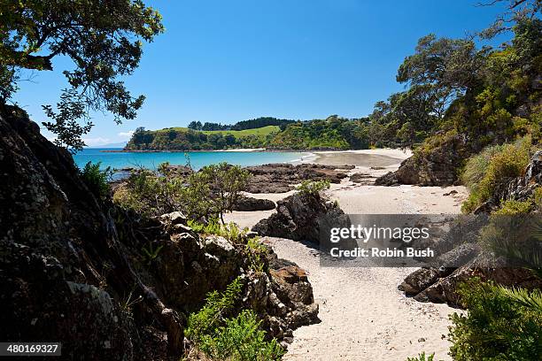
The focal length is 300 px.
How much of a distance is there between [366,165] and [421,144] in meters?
31.3

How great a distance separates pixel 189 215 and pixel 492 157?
1525cm

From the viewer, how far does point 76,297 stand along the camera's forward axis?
10.6 feet

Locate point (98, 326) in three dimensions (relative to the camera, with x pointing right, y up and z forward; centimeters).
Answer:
(-194, -165, 342)

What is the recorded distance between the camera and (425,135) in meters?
32.8

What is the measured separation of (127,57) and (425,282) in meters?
12.1

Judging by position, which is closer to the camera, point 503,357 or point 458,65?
point 503,357

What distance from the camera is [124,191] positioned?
13219mm

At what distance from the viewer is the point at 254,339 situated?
661cm

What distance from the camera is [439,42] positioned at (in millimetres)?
31000

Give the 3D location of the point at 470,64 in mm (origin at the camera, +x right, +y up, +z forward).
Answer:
(17779, 10368, 27031)

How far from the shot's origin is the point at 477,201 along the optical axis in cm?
1410

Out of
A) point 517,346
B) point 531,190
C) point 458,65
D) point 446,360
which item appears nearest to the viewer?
point 517,346

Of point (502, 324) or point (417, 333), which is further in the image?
point (417, 333)

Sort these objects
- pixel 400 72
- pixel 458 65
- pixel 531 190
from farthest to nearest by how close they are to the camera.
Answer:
pixel 400 72
pixel 458 65
pixel 531 190

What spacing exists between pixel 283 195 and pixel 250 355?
86.9 ft

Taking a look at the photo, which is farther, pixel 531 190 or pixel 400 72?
pixel 400 72

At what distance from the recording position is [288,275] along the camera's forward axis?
10.8 metres

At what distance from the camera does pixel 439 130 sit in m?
29.3

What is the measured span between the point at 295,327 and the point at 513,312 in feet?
18.3

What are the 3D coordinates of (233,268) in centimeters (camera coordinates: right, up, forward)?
(-100, -234, 805)

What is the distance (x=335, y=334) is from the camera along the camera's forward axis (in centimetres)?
884

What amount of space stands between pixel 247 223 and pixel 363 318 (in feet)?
41.9
